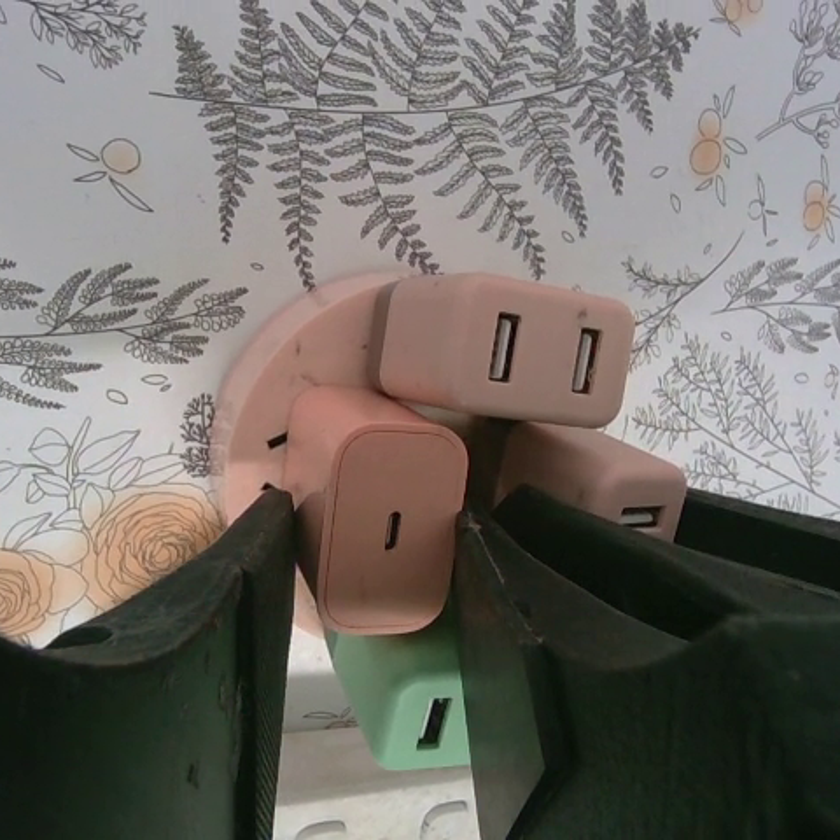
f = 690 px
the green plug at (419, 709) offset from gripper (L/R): 1cm right.
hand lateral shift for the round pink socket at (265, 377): 3cm left.
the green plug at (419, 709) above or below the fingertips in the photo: Below.
